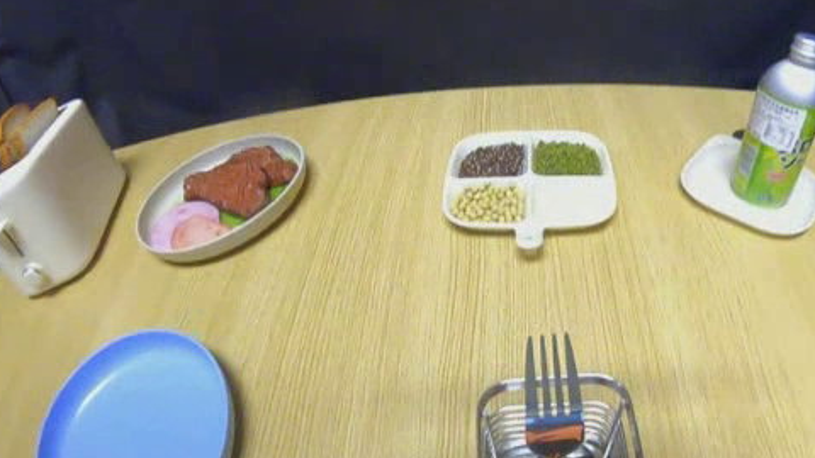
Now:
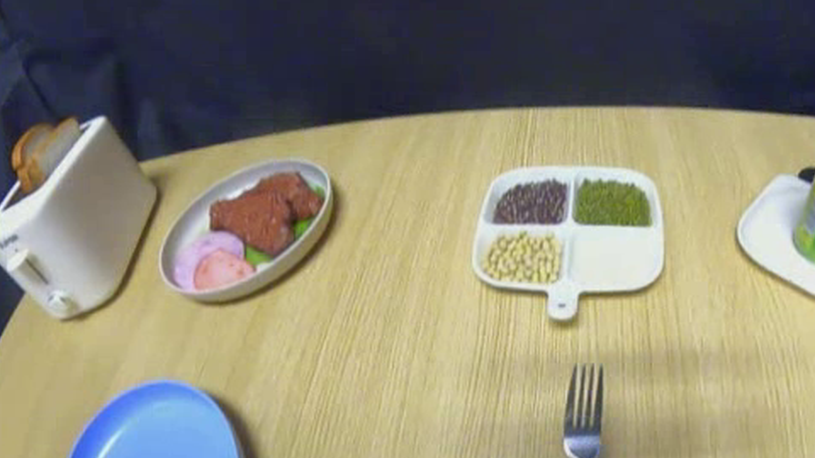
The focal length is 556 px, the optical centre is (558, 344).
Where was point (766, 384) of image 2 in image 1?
[719, 302]
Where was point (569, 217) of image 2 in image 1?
[529, 171]
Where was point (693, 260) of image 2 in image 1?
[642, 203]
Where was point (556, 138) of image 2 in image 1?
[511, 109]
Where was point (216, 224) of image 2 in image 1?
[191, 195]
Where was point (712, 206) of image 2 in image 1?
[655, 160]
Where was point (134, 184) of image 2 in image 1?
[108, 163]
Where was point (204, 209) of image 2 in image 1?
[178, 183]
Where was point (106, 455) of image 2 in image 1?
[85, 408]
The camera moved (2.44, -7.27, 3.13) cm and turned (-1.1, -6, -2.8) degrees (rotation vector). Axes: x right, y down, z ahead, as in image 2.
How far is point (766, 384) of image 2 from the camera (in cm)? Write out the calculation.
Match in image 1: (719, 302)
Lens distortion: too large to triangulate
Depth: about 38.7 cm
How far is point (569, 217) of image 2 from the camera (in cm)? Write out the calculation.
Match in image 1: (529, 171)
Lens distortion: too large to triangulate
Depth: about 47.5 cm
